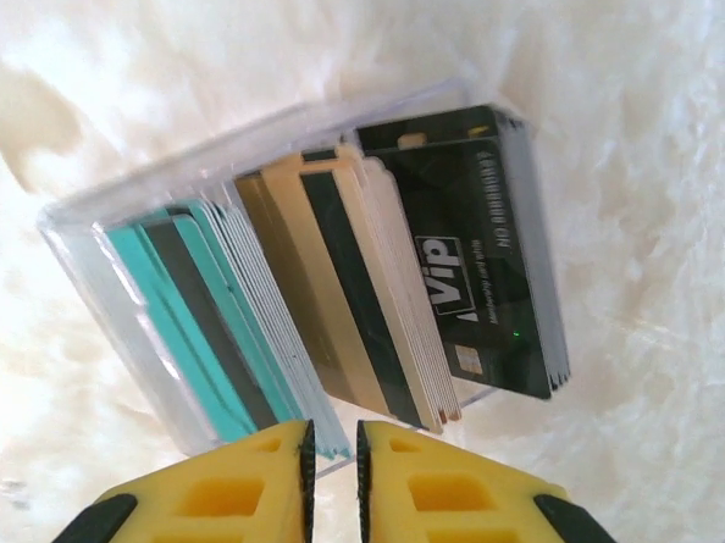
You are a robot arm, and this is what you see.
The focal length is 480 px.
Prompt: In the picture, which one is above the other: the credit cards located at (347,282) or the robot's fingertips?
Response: In the picture, the credit cards located at (347,282) is above the robot's fingertips.

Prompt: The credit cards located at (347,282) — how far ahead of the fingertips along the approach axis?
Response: Only counting the approach direction, the credit cards located at (347,282) is forward of the fingertip plane by 5.0 centimetres.

